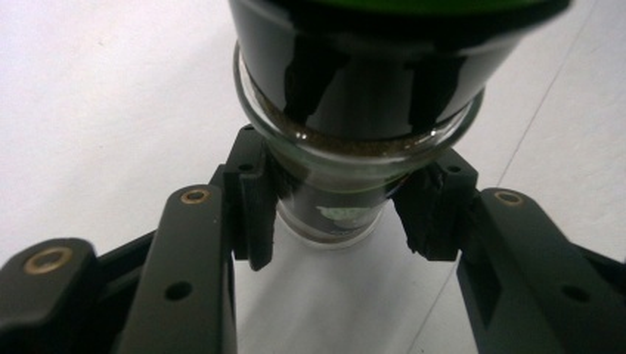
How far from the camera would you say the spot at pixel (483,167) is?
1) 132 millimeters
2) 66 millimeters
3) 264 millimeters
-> 1)
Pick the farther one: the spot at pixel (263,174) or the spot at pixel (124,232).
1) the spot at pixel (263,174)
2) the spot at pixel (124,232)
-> 2)
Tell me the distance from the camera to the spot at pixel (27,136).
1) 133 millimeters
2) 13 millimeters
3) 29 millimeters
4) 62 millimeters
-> 1)
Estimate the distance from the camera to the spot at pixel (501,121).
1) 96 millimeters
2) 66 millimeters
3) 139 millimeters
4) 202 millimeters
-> 3)
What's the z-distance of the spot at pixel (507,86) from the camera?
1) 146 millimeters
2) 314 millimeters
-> 1)
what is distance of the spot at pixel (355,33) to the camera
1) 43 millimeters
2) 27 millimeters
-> 2)
